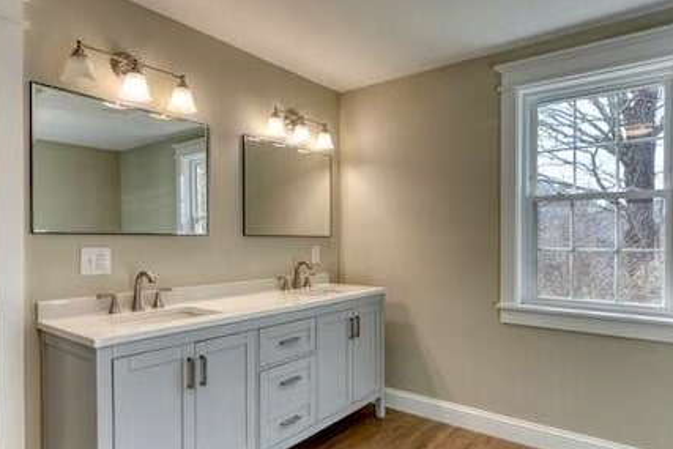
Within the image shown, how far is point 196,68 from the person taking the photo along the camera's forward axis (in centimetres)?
256

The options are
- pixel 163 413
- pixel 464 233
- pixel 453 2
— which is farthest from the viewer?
pixel 464 233

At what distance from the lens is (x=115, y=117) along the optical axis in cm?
224

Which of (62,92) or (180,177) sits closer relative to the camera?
(62,92)

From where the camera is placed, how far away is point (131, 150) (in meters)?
2.32

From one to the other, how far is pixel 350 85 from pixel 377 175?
2.30 feet

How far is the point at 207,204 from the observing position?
2593mm

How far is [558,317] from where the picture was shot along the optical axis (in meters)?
2.49

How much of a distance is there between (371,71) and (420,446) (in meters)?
2.42

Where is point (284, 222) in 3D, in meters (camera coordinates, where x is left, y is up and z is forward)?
(0.34, 0.01, 3.05)

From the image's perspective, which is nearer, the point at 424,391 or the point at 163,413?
the point at 163,413

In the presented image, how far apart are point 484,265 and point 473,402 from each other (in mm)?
886

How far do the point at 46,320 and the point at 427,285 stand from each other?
2.14 m

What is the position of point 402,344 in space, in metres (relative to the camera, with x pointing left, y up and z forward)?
(-0.48, -0.85, 3.17)

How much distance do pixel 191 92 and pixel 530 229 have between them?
6.82 ft

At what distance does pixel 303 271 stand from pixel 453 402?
1.33m

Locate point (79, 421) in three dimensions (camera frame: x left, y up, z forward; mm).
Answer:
(939, -727, 1701)

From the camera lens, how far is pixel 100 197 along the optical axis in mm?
2173

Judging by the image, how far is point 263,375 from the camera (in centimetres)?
218

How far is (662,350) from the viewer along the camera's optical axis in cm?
218

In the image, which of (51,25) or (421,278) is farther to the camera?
(421,278)

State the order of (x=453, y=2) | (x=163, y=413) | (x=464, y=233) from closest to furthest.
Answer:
(x=163, y=413)
(x=453, y=2)
(x=464, y=233)

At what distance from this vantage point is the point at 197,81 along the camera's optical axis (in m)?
2.57
